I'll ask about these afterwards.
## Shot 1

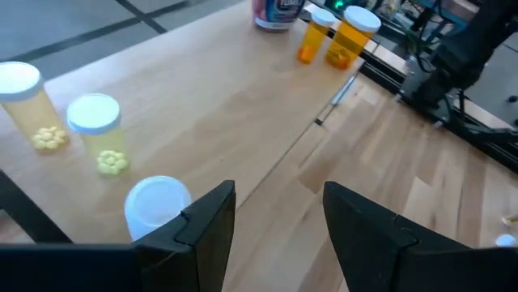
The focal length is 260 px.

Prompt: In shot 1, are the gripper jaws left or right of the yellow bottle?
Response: left

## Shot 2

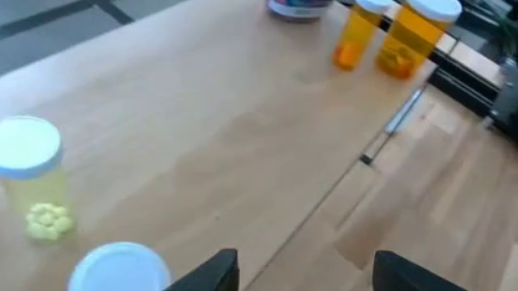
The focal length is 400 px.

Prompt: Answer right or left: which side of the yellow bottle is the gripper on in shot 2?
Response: left

